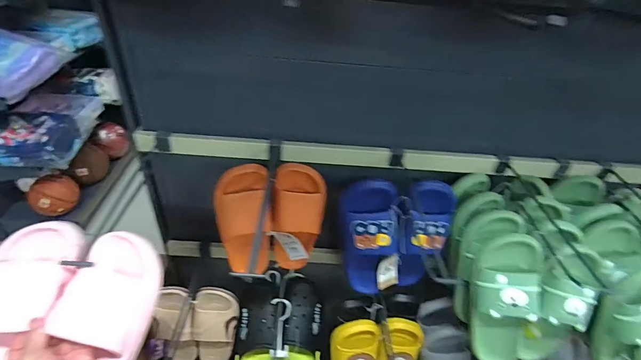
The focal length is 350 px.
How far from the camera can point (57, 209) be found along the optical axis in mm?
2140

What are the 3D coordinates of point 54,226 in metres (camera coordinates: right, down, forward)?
(-0.363, 0.064, 0.477)

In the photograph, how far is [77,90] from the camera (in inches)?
90.41

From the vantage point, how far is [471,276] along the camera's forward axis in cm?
67.3

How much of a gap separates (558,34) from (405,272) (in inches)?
26.80

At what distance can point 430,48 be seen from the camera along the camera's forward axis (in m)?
1.056

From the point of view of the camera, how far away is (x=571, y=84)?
0.847 meters

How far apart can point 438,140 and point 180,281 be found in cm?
91.8

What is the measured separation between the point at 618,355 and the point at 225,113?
1.130 meters

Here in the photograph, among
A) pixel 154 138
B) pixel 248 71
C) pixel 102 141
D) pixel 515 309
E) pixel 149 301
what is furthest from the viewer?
pixel 102 141

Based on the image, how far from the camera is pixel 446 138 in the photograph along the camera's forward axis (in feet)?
3.574

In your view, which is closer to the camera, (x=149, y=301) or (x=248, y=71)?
(x=149, y=301)

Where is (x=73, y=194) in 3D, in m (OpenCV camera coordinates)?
(-1.532, 0.091, 2.173)

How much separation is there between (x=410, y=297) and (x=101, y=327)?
0.700 metres

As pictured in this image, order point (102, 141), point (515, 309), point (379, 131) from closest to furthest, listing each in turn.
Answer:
point (515, 309) < point (379, 131) < point (102, 141)

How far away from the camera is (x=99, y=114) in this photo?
2.396 metres

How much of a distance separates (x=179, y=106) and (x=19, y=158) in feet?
4.586

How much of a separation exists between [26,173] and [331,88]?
212.3 centimetres

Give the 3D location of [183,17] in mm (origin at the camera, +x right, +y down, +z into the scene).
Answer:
(-301, -358, 770)

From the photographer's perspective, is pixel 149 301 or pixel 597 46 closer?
pixel 149 301

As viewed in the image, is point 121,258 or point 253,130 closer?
point 121,258

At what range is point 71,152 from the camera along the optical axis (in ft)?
6.307

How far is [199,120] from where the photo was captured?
101.5 cm
